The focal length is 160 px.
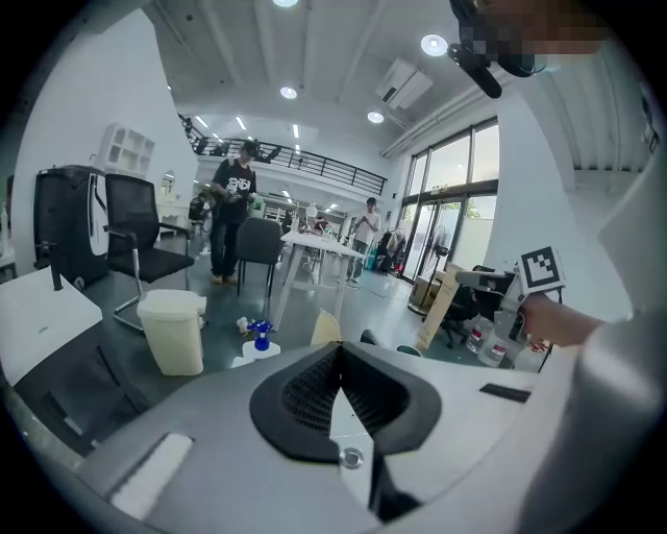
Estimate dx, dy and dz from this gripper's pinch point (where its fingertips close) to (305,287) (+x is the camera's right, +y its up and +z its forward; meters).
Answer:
(-0.221, -0.110, 0.990)

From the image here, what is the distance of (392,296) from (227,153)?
7259mm

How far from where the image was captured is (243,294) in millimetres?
1511

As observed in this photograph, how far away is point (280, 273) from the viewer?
97.55 inches

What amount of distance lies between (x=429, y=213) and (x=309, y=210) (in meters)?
3.625

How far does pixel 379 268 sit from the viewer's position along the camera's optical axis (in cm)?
498.6

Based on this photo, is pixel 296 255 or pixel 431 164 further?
pixel 431 164

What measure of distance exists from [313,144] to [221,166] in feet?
17.437

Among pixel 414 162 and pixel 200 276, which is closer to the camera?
pixel 200 276

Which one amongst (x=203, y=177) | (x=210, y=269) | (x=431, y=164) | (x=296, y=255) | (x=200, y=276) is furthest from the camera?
(x=203, y=177)

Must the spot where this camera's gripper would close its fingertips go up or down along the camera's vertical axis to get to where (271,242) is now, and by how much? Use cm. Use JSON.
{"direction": "up", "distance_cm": 25.0}

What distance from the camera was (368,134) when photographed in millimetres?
4983

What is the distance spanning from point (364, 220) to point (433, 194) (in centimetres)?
245.8

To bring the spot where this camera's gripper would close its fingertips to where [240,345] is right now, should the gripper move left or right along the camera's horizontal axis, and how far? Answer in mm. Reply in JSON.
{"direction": "left", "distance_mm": 634}

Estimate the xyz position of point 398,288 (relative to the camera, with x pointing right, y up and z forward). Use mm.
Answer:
(1424, -547, 3427)

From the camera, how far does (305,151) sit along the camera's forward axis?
5.115 m

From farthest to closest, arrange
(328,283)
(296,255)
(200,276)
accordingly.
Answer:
(328,283) > (200,276) > (296,255)

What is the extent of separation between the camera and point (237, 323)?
103.1cm

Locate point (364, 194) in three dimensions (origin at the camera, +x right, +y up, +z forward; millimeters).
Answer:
(1060, 2622, 5584)

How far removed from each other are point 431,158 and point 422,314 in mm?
4659

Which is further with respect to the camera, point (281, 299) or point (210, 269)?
point (210, 269)

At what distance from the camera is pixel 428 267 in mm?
3590

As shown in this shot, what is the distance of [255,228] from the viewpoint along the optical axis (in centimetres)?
126.8

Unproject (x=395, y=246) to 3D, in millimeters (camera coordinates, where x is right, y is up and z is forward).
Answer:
(1738, 518, 4428)

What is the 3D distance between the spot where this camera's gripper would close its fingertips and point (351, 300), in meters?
2.116

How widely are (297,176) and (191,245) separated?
4.015 m

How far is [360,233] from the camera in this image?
2930 millimetres
